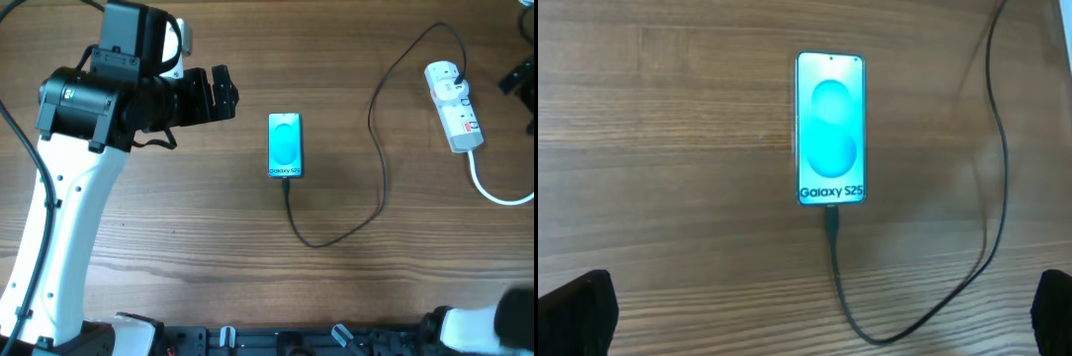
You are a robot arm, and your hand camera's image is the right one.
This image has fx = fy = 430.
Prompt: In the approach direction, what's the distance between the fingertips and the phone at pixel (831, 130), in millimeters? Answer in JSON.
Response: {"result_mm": 309}

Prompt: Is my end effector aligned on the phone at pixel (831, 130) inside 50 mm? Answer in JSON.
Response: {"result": false}

